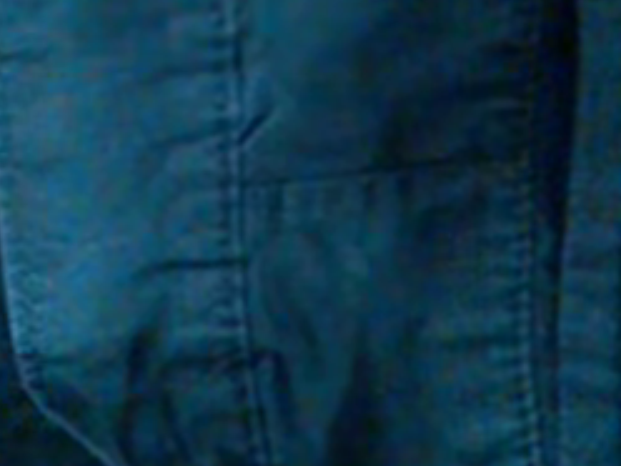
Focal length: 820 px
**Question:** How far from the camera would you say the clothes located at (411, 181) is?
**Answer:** roughly 0.156 m

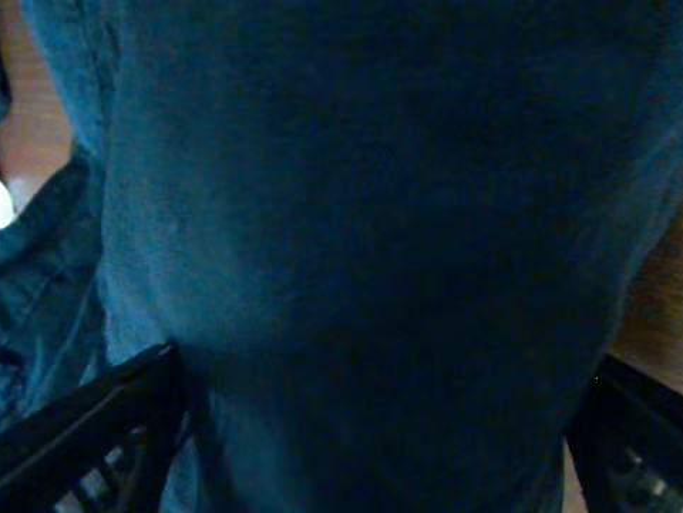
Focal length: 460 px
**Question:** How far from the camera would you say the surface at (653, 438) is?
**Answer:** roughly 0.062 m

